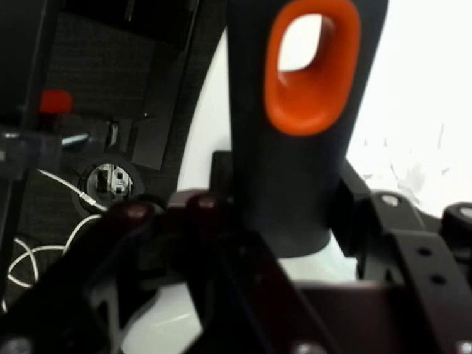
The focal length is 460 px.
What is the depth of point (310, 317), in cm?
7.6
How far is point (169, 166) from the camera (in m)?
1.114
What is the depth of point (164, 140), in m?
1.072
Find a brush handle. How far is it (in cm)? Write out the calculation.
Position in the image: (287, 171)
Edges: (229, 71), (360, 104)
Apparent size = sqrt((360 - 229)^2 + (104 - 71)^2) = 135 px
Physical size ≈ 3.5 cm
Depth = focal length * physical size / apparent size = 460 * 3.5 / 135 = 11.9 cm
